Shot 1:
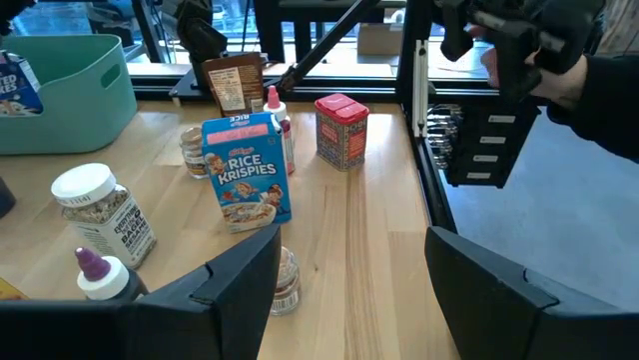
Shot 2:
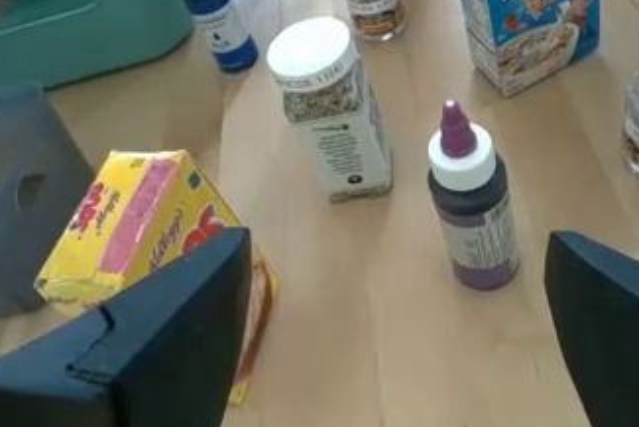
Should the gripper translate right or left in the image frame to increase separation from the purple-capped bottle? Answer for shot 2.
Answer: left
